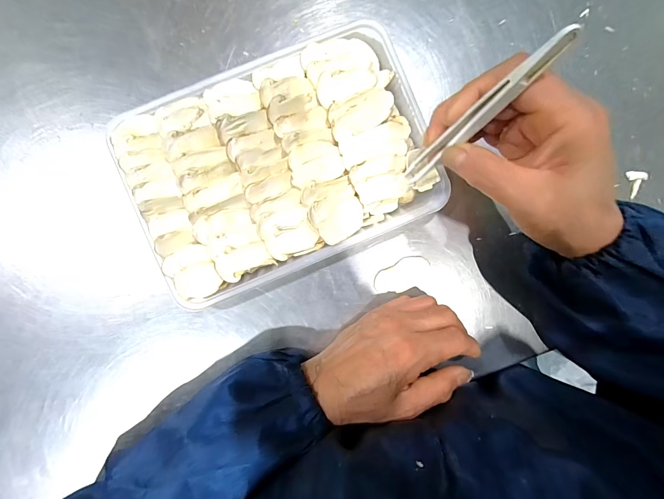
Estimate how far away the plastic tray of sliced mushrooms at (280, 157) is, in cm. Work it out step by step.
Edge pixels: (138, 219), (419, 106)
Physical size parallel to the image plane ≈ 24.3 cm
Size in pixels = √((419 - 138)² + (219 - 106)²) = 303 px
Focal length ≈ 310 px
Depth = focal length · physical size / size in pixels = 310 · 24.3 / 303 = 24.9 cm
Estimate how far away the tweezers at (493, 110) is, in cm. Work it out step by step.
Edge pixels: (406, 179), (581, 25)
Physical size parallel to the image plane ≈ 13.1 cm
Size in pixels = √((581 - 406)² + (179 - 25)²) = 233 px
Depth = focal length · physical size / size in pixels = 310 · 13.1 / 233 = 17.4 cm
